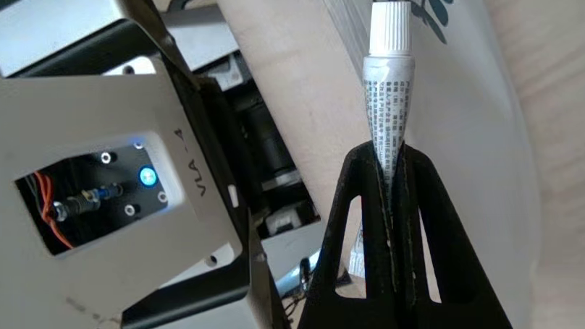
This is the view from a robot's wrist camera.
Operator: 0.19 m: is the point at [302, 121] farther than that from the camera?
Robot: yes
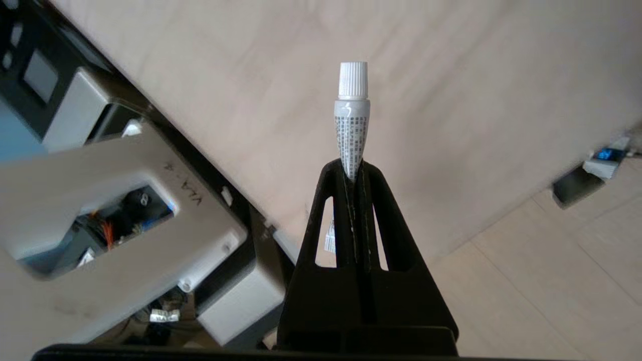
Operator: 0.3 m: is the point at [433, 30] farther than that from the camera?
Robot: no
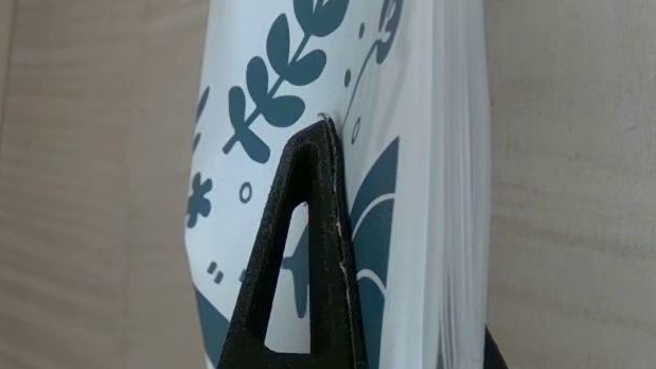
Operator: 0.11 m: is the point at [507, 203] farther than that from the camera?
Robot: yes
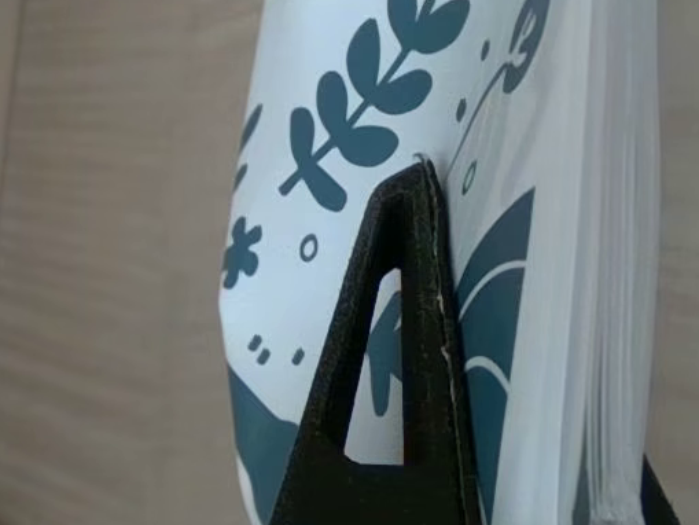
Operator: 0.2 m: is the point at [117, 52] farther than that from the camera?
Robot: yes
